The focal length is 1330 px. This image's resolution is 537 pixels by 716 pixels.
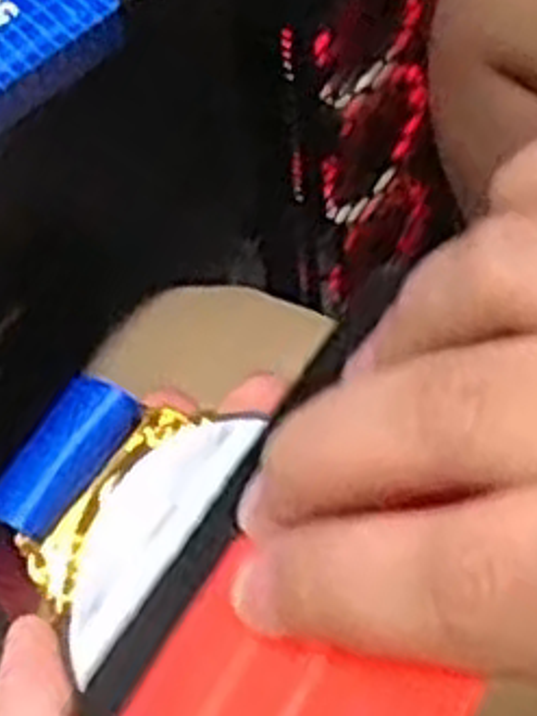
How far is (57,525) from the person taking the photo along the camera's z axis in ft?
0.768

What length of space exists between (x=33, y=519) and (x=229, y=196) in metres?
0.581

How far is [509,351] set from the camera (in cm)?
18.9

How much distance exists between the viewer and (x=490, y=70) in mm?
736

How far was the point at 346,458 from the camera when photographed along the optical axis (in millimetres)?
195

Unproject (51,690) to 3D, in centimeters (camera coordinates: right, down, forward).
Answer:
(-3.4, 5.2, 22.2)

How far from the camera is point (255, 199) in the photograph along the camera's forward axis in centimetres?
80.7

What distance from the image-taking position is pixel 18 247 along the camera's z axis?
625mm

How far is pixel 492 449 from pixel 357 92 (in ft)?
2.233

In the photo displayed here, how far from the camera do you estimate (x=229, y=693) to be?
0.202 metres

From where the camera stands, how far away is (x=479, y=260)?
0.191 m

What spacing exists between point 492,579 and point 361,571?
0.019m

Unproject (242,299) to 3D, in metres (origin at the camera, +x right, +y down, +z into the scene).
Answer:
(-0.013, -0.029, 0.648)

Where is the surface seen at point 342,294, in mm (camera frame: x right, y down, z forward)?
(53, -45, 946)

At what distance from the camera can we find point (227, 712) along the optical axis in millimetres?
200
